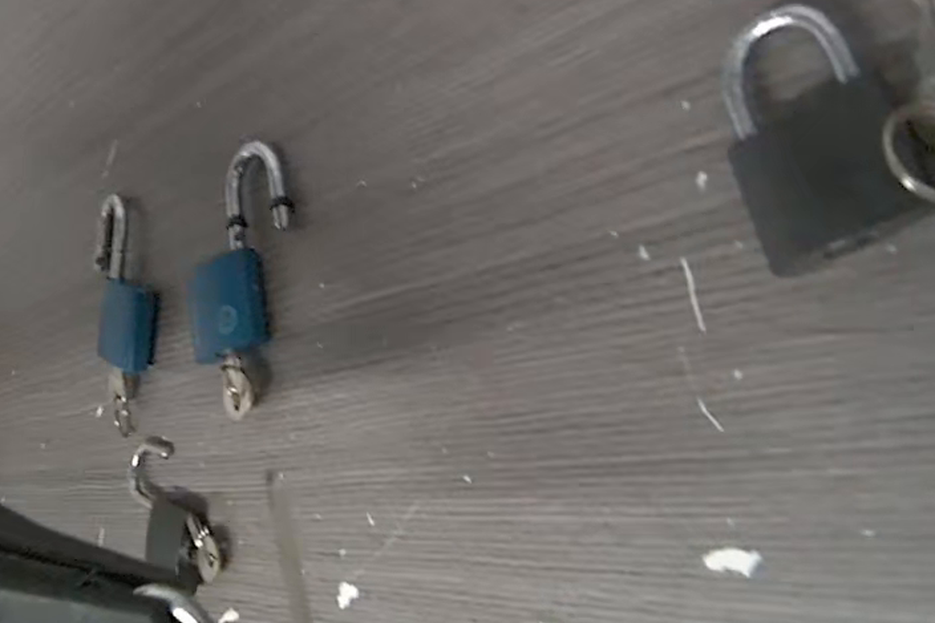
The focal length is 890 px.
Which way would a fan aimed from the blue-bodied lock at (227, 291) at the dark padlock at (812, 169) push the air, right or left as seen by the camera? Answer: right
Would `dist(the dark padlock at (812, 169)) > dist(the blue-bodied lock at (227, 291))` evaluate to true, with dist measured from the camera? Answer: no
With pixel rows counted downward from the top edge, which has the smaller row number, the dark padlock at (812, 169) or the blue-bodied lock at (227, 291)? Answer: the dark padlock
To tow the dark padlock at (812, 169) farther from the blue-bodied lock at (227, 291), which way should the robot drag it, right or left? Answer: right
By the rule that equal-sized things look smaller with distance, which of two equal-sized objects at these positions would seem largest, the dark padlock at (812, 169) or the blue-bodied lock at (227, 291)? Answer: the dark padlock
